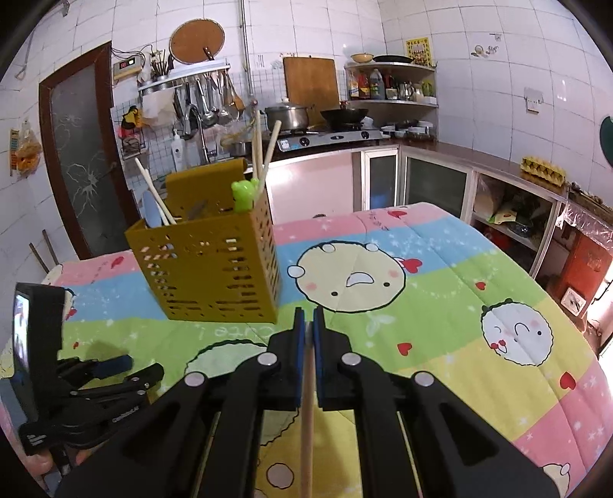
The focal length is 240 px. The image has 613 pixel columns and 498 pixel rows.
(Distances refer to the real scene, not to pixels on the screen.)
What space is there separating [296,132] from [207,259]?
47.91 inches

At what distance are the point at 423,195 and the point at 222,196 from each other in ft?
4.667

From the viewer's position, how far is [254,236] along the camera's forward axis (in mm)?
201

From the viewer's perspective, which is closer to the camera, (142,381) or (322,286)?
(142,381)

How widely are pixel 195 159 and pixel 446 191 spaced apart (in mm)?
1570

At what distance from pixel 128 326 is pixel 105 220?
5.044 ft

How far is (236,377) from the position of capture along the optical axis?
0.223 feet

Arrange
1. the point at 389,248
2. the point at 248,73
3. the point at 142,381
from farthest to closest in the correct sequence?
1. the point at 248,73
2. the point at 389,248
3. the point at 142,381

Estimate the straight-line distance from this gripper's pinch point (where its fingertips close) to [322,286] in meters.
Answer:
0.161

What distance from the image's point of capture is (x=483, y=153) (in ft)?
4.060

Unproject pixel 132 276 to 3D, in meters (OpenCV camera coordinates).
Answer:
(-0.313, 0.045, 0.336)

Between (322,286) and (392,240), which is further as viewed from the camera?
(392,240)

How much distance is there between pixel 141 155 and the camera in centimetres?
115.0

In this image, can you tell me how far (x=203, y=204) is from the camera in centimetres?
25.7

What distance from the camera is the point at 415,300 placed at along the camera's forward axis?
242mm

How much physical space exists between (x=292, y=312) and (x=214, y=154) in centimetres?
141.6

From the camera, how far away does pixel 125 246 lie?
4.421ft

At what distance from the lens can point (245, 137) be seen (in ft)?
4.586

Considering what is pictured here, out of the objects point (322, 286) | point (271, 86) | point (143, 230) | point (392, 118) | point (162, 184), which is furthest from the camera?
point (392, 118)

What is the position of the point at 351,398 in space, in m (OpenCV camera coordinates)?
(0.015, 0.048, 0.066)

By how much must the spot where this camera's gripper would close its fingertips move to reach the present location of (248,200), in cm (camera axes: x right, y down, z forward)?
(-4.8, -7.7, 5.2)

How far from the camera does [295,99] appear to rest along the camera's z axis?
1440mm

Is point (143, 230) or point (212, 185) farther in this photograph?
point (212, 185)

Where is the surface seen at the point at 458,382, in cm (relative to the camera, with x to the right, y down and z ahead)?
(13.1, 11.4, 15.1)

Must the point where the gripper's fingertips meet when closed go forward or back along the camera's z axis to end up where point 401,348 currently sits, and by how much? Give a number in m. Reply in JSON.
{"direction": "forward", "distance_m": 0.067}

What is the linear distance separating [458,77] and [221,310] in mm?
2044

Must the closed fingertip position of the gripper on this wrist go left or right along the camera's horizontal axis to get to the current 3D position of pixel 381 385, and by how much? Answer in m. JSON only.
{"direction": "right", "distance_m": 0.023}
